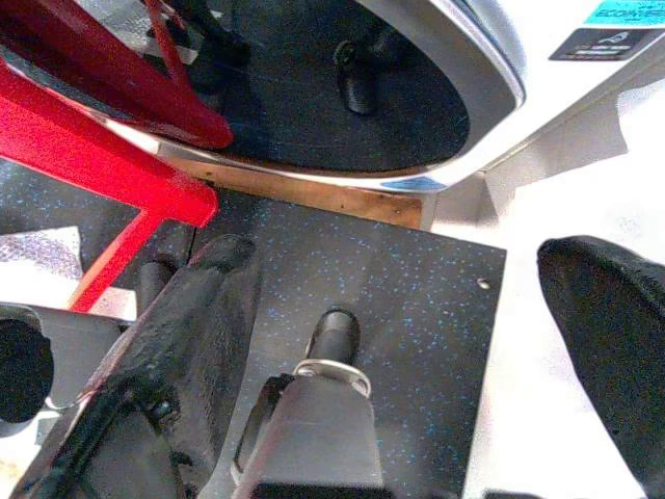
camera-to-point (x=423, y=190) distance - 0.708 m.
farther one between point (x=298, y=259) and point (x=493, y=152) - Point (x=298, y=259).
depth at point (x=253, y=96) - 0.586 m.
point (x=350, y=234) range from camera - 0.646 m.
